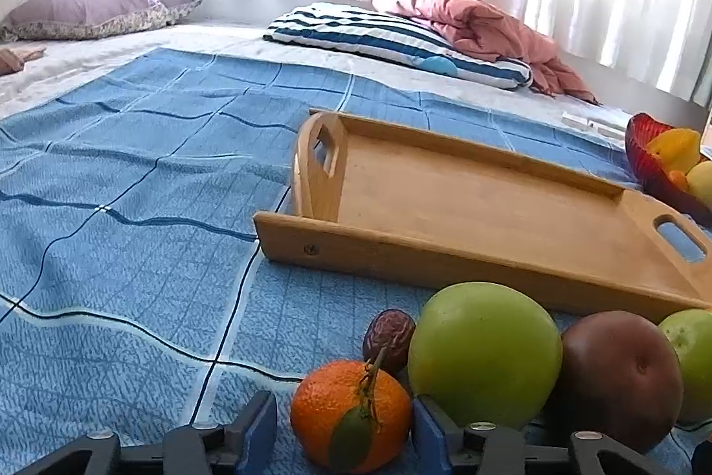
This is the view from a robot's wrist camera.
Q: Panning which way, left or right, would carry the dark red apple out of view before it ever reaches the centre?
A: left
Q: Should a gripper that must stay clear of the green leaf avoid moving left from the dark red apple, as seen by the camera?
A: yes
